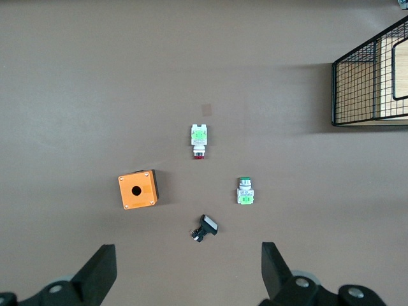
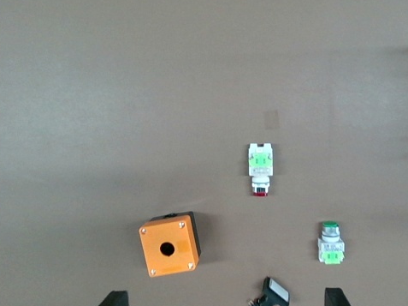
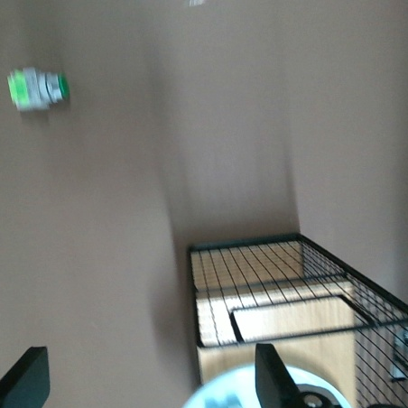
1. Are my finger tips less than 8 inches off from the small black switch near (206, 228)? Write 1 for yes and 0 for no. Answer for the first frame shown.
0
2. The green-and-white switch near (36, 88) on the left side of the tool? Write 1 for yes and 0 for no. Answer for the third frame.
1
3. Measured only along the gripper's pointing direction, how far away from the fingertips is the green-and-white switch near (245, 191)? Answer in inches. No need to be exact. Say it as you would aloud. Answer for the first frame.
seventeen inches
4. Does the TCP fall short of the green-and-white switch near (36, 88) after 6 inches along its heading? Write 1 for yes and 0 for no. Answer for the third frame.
1
